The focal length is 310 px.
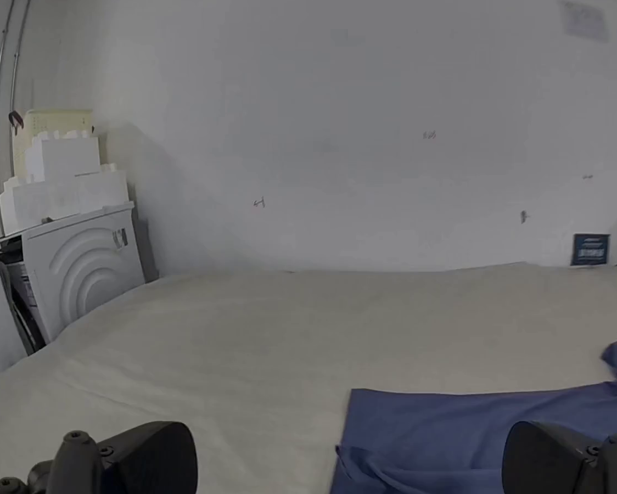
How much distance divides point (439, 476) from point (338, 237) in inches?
36.23

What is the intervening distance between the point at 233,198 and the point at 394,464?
111.4 cm

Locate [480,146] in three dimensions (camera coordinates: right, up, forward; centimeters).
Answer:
(56.5, 35.2, 91.1)

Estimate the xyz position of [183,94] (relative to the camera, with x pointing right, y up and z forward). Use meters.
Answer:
(-0.553, 0.662, 1.194)

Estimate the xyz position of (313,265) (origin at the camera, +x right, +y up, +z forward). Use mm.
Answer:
(19, -72, 1185)

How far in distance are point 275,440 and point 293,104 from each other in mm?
1051

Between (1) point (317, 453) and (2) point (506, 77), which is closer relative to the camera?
(1) point (317, 453)

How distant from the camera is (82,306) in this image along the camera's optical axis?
0.969 metres

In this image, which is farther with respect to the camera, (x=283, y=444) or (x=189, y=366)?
(x=189, y=366)

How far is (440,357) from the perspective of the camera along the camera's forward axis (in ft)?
1.623

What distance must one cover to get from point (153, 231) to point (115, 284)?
1.147 ft

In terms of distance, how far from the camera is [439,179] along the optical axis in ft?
3.213

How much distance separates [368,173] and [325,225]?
0.244 m

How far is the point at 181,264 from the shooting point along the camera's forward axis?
4.565 ft

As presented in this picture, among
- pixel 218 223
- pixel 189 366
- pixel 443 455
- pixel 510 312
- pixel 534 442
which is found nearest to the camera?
pixel 534 442

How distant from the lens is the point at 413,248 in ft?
3.468

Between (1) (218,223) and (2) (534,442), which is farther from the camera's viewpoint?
(1) (218,223)

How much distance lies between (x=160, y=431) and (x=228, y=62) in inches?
52.40

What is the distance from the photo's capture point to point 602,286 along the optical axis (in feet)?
2.071

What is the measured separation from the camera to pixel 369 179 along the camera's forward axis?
1053mm

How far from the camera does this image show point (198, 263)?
1.358 m

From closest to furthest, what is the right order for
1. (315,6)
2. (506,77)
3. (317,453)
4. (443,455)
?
(443,455), (317,453), (506,77), (315,6)

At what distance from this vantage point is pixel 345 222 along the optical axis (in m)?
1.113
